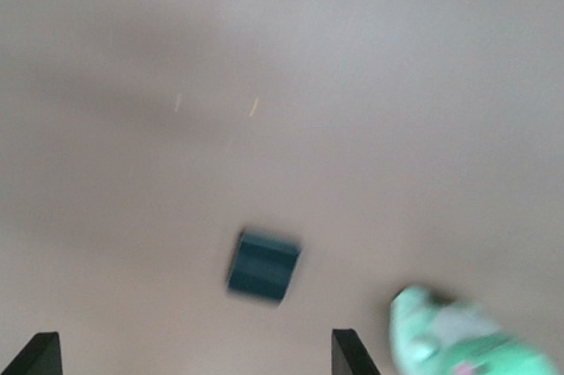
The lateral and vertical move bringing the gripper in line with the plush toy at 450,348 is 9 inches right and 6 inches down.
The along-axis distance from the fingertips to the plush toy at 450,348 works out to 11 inches.
